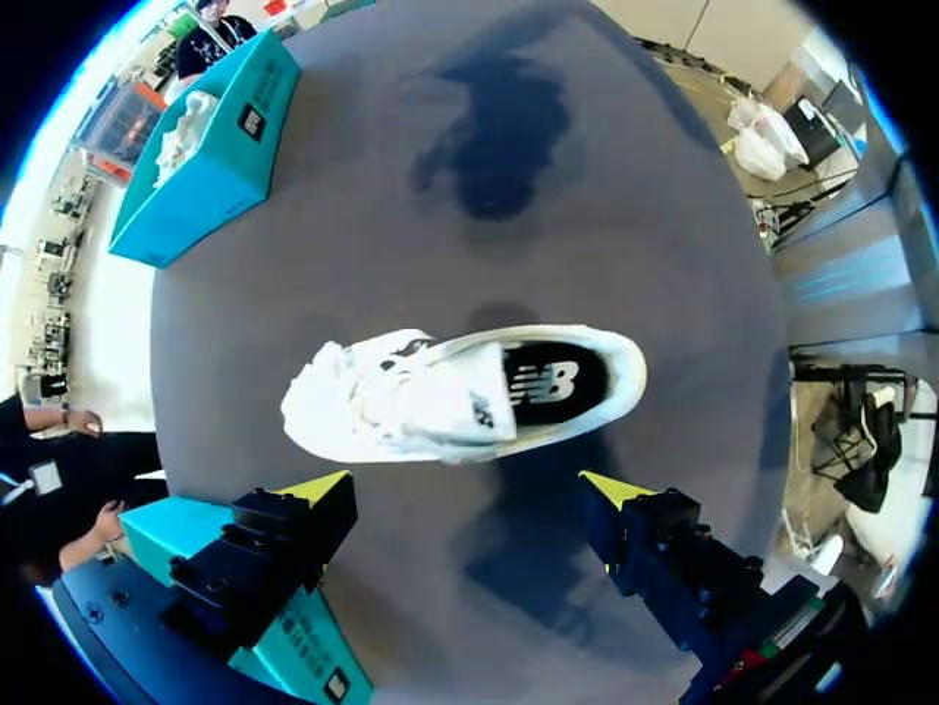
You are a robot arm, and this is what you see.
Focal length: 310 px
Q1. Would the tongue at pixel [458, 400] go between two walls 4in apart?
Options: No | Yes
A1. Yes

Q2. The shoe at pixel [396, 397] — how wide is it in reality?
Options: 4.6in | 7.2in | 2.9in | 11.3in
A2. 2.9in

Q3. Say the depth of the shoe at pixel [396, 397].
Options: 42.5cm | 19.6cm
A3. 19.6cm

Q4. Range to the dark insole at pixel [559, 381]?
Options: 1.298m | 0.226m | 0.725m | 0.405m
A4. 0.226m

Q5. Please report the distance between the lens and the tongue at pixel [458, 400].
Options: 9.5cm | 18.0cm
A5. 18.0cm

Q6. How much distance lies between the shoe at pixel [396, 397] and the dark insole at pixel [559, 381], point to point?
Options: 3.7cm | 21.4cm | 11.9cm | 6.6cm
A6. 11.9cm

